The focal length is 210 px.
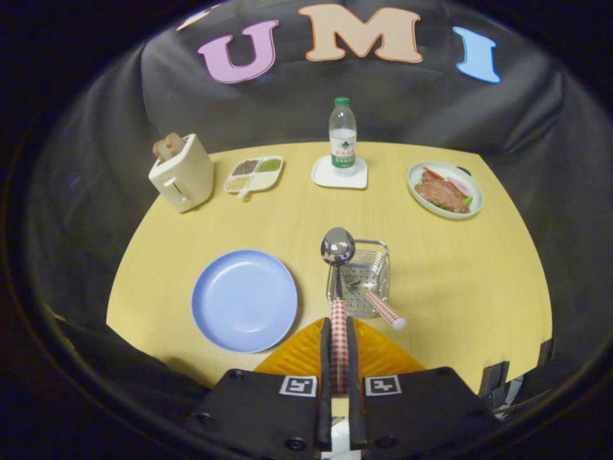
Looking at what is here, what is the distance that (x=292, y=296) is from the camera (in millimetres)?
318

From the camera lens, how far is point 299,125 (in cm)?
62.5

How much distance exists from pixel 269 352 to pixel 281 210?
1.109ft

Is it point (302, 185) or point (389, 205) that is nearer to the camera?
point (389, 205)

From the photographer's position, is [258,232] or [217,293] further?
[258,232]

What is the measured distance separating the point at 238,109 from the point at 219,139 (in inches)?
6.73

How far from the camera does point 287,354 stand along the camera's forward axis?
9.3 centimetres

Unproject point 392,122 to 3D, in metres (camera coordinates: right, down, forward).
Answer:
(0.255, -0.397, 0.543)

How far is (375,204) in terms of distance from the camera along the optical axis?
0.442m

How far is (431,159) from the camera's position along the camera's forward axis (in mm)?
522

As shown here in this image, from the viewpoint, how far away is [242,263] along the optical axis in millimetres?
387

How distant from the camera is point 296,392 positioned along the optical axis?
0.177ft

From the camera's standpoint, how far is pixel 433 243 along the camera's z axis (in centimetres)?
35.2

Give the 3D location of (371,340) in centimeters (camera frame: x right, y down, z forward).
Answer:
(3.5, 7.5, 10.2)

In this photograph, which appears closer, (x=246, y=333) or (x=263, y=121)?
(x=246, y=333)

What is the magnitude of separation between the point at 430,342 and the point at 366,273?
17.2 centimetres

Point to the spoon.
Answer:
(338,255)

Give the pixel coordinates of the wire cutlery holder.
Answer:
(368, 281)

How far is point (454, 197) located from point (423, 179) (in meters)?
0.094

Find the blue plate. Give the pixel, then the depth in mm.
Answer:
(244, 300), 343 mm
